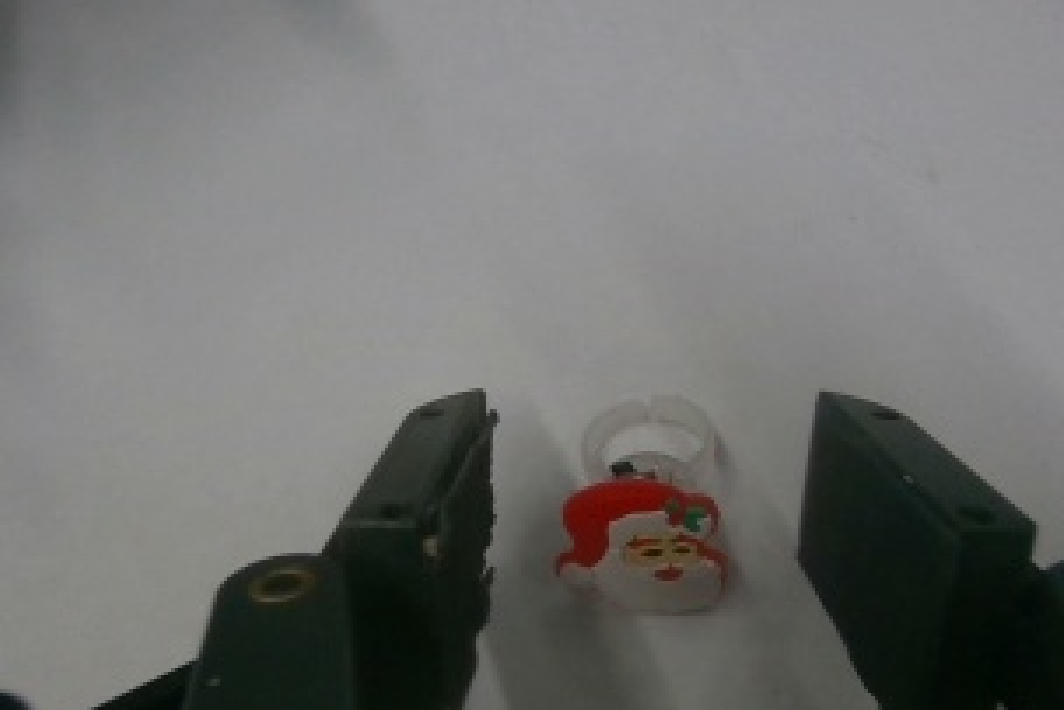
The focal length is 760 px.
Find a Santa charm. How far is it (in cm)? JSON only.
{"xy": [642, 561], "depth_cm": 9.9}
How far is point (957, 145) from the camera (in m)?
0.151
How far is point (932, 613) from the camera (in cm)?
6.8
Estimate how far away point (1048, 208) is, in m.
0.143
